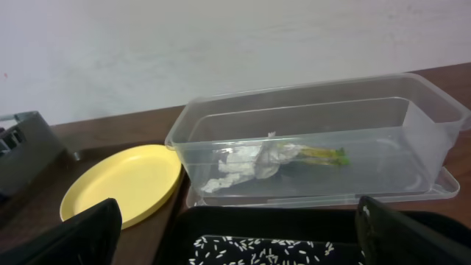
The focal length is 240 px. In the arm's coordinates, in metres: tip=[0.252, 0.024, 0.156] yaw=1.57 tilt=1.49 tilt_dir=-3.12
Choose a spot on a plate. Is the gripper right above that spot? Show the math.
Plate: pixel (133, 177)
Where the gripper would land: below the picture
Error right in the picture ≈ -0.209 m
Error up in the picture ≈ 0.245 m
Picture right, in the arm's axes = (cos(yaw), sin(yaw)) = (cos(1.57), sin(1.57)) = (0.001, 1.000)
Picture up, in the arm's axes = (-sin(yaw), cos(yaw)) = (-1.000, 0.001)
Move = error right · picture right + error up · picture up = -0.209 · (0.001, 1.000) + 0.245 · (-1.000, 0.001) = (-0.245, -0.209) m
New position = tip + move = (0.252, 0.024) + (-0.245, -0.209) = (0.007, -0.185) m
Length of the move = √((-0.245)² + (-0.209)²) = 0.322 m
Lined up (within 0.02 m)? 0.322 ≥ 0.02, so no
